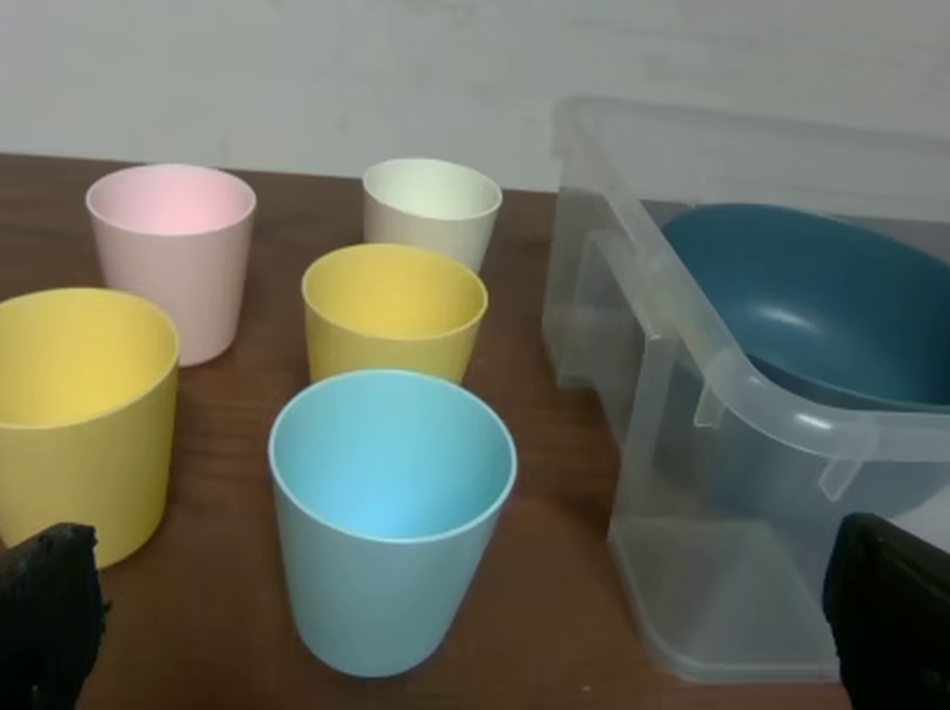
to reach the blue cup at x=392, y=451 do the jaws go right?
Nope.
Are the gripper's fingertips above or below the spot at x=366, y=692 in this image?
Above.
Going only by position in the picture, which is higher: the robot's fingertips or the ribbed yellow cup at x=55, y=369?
The ribbed yellow cup at x=55, y=369.
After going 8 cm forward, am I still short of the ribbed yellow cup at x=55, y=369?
Yep.
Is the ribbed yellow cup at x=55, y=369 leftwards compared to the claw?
Yep.
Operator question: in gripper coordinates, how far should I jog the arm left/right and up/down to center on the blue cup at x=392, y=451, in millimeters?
left 20 / down 102
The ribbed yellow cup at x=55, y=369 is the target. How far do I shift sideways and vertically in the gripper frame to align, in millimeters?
left 151 / down 84
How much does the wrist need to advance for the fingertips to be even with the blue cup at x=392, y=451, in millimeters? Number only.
151
